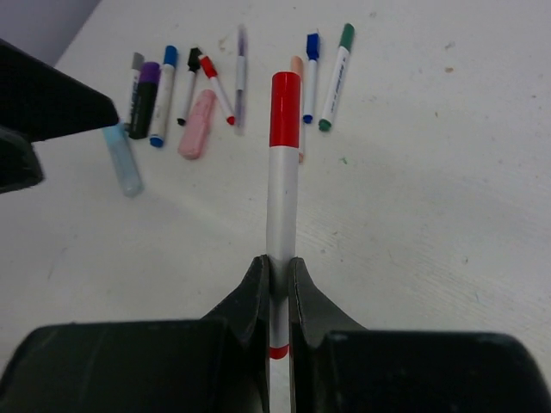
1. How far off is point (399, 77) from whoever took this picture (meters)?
Estimated at 0.320 m.
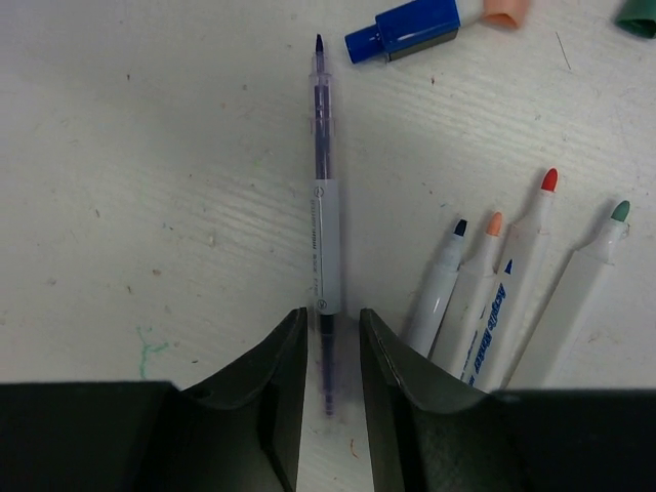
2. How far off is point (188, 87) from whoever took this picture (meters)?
Estimated at 0.142 m.
